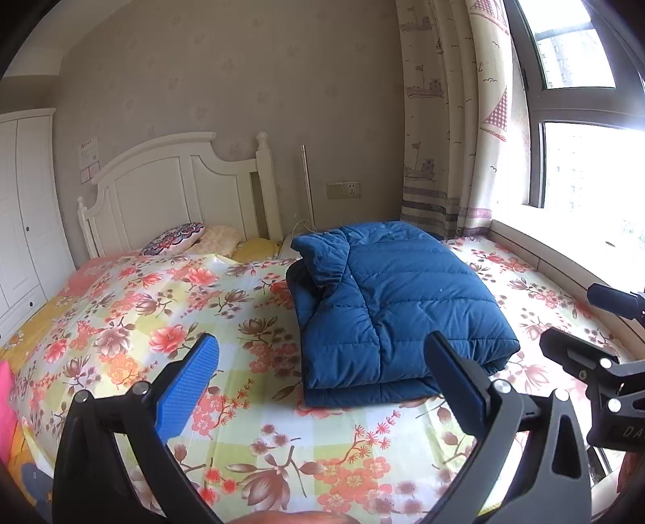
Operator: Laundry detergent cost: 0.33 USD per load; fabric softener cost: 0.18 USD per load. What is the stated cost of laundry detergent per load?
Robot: 0.33 USD per load
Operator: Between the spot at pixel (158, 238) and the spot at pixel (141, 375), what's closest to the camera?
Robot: the spot at pixel (141, 375)
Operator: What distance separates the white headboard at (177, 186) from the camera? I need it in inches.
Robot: 45.1in
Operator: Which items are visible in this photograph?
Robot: A bed with a headboard, floral bedding, a folded blue quilt, pillows, a wardrobe, a curtain, a window and black gripper parts are visible.
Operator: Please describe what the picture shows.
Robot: The picture shows a bedroom in which a folded blue quilt rests on a bed with floral bedding beside a window, with black gripper arms in the foreground.
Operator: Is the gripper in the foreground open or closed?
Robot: The gripper is open.
